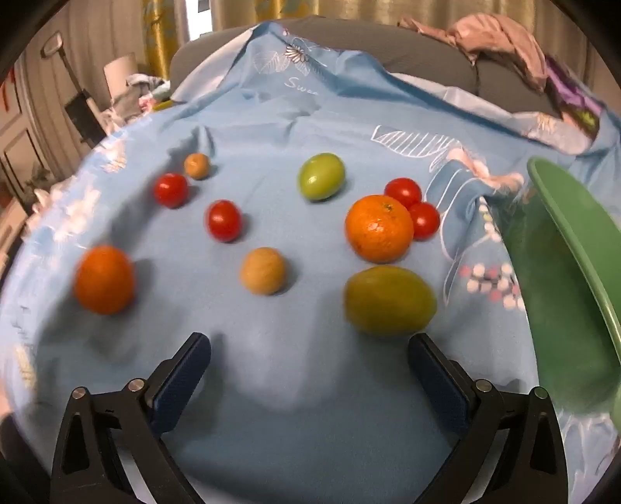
camera proximity the small orange-brown fruit near x=197, y=166 vs the small tan fruit near x=263, y=271	The small tan fruit.
breadth of the small tan fruit near x=263, y=271	0.025 meters.
distance camera to the green tomato near x=321, y=176	0.167 meters.
the red tomato near x=224, y=220 depth	0.145 meters.
